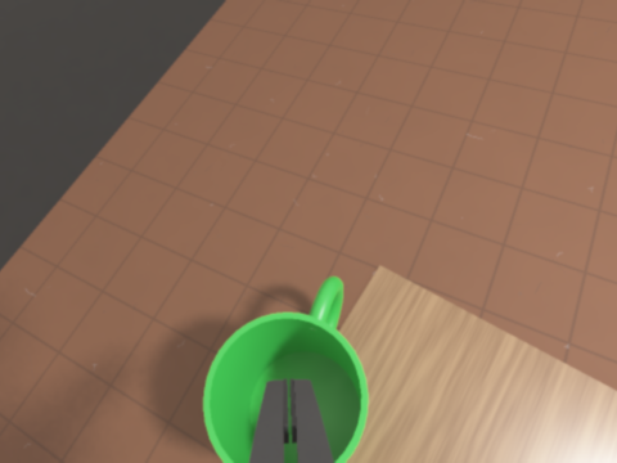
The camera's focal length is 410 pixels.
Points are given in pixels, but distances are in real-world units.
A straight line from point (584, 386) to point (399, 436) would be 12.0 cm long.
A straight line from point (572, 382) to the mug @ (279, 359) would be 18.8 cm long.
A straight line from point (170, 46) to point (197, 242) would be 140.3 cm long.
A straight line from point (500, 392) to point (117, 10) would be 192.8 cm long.
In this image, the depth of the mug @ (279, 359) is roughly 28.6 cm.
